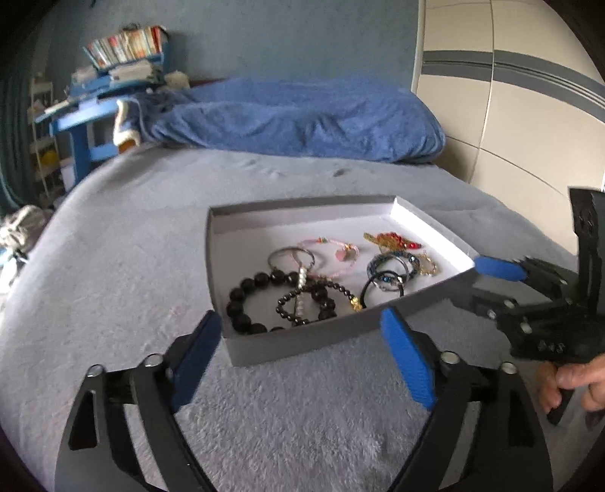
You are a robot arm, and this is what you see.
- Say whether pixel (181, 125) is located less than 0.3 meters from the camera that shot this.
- No
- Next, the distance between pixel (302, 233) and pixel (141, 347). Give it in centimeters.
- Straight line: 22.6 centimeters.
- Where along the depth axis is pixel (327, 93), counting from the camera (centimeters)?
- About 88.7 centimeters.
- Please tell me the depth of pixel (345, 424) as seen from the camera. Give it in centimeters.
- 11.4 centimeters.
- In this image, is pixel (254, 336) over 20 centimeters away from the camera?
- No
